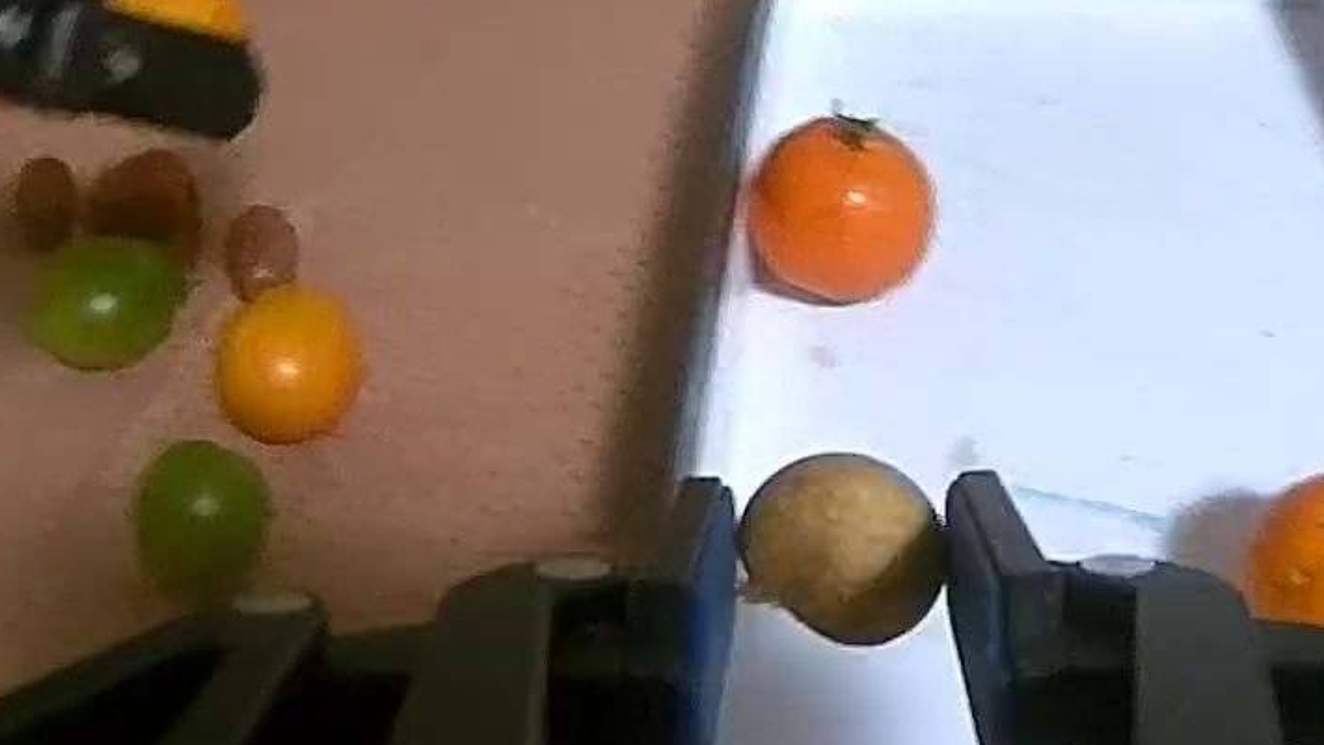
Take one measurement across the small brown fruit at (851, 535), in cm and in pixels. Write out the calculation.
Actual size ≈ 1.9 cm
Opposite edges: (803, 622), (890, 466)
Apparent size = √((890 − 803)² + (622 − 466)²) = 179 px
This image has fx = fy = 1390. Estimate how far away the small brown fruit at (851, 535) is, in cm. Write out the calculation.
Depth = focal length × actual size / apparent size = 1390 × 1.9 / 179 = 14.8 cm
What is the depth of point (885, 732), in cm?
21.7
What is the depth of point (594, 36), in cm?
41.1
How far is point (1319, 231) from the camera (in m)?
0.33
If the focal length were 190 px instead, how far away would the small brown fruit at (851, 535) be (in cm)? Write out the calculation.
Depth = focal length × actual size / apparent size = 190 × 1.9 / 179 = 2.0 cm
